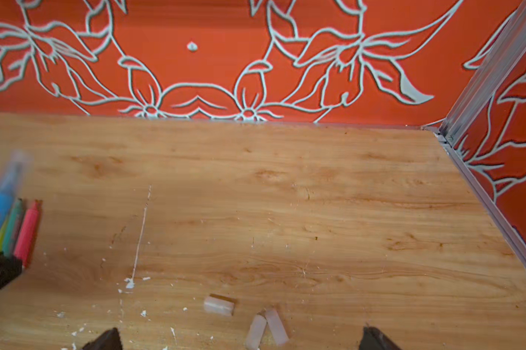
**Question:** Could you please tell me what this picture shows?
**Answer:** It shows a wood-grain surface with a few small pale pieces and some colourful stick-like objects on it, in front of orange-red panels with a floral pattern.

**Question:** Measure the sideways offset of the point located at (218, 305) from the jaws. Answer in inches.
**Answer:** left 1.0 inches

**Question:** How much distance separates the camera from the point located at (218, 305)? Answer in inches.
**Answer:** 12.0 inches

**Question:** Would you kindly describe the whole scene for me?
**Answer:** A light wood-grain surface fills most of the view, with a few small pale pieces lying near the bottom and whitish specks and streaks scattered about. Some slender colourful objects, including a pinkish-red one, are at the left edge, and dark parts that are probably the gripper's show along the edges. Behind the surface are orange-red panels decorated with pale floral line patterns, meeting at a corner on the right.

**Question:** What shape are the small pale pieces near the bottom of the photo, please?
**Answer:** They are short, stubby and roughly oblong.

